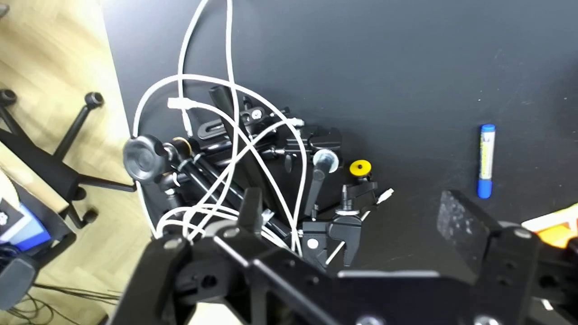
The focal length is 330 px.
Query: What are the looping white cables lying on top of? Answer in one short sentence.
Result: They are lying on top of a pile of black clamps and mounting hardware on the dark table.
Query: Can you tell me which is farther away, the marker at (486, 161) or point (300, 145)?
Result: marker at (486, 161)
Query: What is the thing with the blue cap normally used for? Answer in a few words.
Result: Writing or drawing
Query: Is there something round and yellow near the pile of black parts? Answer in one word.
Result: Yes
